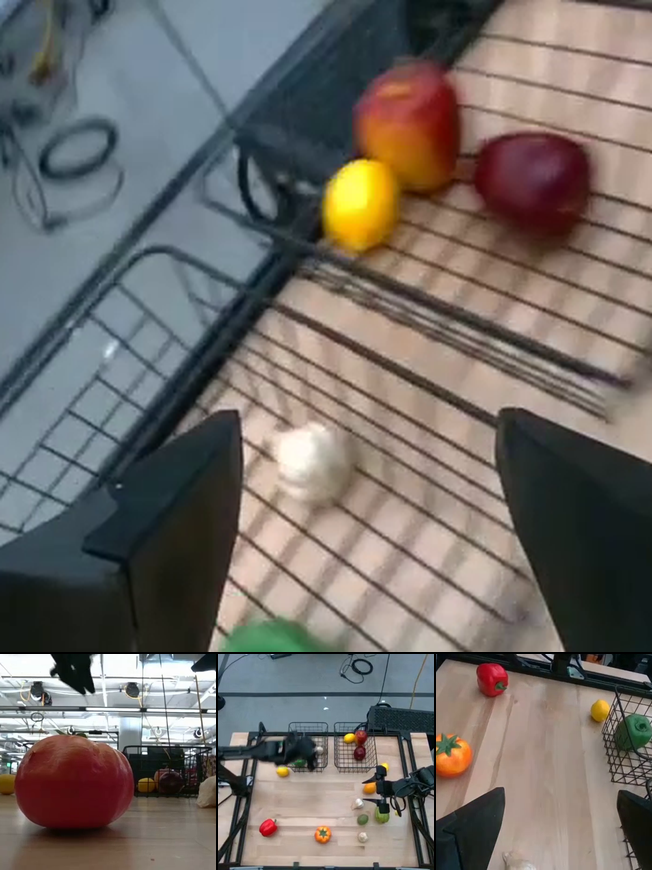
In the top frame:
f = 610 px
(1) What's the move from fingertips to the whitish bulb at pixel (308, 463), per gripper axis? In cm, please.
Solution: left 1.3cm, down 13.0cm and forward 20.8cm
(2) what is distance of the lemon at pixel (360, 201) to the camera
In cm, please.
Solution: ~42.1cm
